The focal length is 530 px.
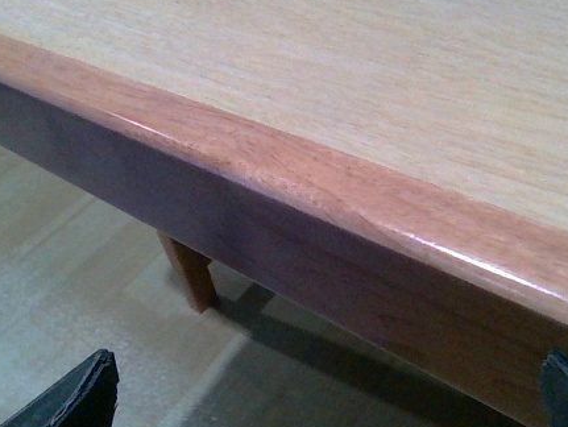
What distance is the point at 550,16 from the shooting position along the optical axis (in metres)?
0.205

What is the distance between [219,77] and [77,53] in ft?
0.242

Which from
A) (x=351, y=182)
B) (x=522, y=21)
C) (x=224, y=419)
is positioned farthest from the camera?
(x=224, y=419)

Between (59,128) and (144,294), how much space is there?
2.920 feet

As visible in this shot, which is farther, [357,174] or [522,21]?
[522,21]

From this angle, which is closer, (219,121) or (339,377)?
(219,121)

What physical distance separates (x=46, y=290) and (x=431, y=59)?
3.453 ft

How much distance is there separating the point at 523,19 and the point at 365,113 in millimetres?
84

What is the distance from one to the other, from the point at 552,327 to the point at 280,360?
0.830 metres

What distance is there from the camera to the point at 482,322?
0.105 m

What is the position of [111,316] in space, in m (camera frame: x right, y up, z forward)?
(-0.332, -0.200, 0.997)

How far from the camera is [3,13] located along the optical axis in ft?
0.903

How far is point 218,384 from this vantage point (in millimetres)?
873

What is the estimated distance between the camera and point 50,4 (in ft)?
0.904

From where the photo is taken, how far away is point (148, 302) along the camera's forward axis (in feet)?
3.313

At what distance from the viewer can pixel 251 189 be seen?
128 millimetres

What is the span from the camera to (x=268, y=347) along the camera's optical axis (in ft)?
2.981

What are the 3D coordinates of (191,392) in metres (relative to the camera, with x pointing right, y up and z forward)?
(-0.157, -0.303, 0.870)

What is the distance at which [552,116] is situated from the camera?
16.2 centimetres

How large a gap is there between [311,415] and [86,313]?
0.491 metres

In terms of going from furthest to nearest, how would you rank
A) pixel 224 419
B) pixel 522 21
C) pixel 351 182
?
pixel 224 419, pixel 522 21, pixel 351 182

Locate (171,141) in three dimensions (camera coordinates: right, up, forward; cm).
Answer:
(-3.0, 1.9, 14.2)

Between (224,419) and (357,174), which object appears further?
(224,419)
